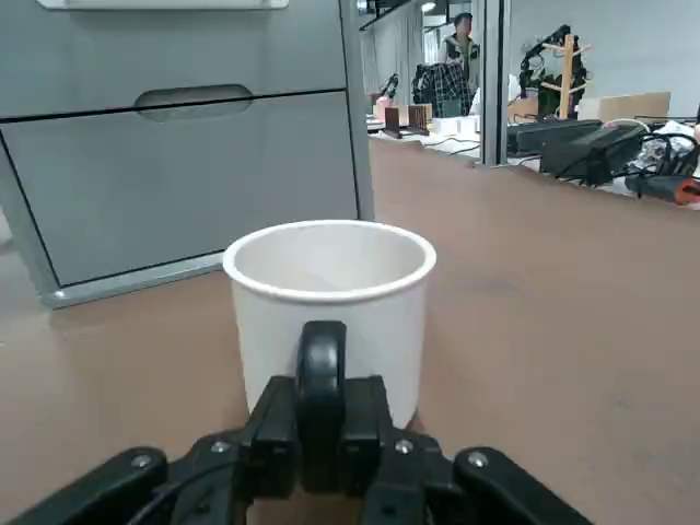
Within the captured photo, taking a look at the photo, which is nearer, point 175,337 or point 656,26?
point 175,337

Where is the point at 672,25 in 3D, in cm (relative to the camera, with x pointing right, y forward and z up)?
(262.8, 347.3, 199.2)

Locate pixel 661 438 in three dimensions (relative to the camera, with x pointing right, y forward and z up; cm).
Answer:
(13.7, 18.6, -7.6)

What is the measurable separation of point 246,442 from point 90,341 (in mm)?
272

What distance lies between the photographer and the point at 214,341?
30.5 cm

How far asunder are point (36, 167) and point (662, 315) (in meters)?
0.494

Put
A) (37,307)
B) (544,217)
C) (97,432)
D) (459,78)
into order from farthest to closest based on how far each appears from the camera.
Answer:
1. (459,78)
2. (544,217)
3. (37,307)
4. (97,432)

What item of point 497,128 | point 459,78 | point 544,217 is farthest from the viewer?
point 459,78

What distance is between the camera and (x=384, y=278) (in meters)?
0.227

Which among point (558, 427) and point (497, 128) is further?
point (497, 128)

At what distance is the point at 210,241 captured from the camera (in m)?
0.436

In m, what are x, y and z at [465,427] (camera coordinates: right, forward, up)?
(0.054, 0.204, -0.077)

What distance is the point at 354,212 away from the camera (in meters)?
0.500

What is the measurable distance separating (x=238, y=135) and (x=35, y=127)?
16.6cm

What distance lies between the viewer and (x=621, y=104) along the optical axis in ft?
4.199

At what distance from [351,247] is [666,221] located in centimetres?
40.1

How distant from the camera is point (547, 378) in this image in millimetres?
231

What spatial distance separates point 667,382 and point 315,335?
0.195 m

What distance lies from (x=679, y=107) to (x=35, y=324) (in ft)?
14.913

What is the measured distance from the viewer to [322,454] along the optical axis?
13.2 cm

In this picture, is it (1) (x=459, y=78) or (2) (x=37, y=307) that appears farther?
(1) (x=459, y=78)

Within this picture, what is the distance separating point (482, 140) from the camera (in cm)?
84.2

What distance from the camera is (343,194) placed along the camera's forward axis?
1.595ft
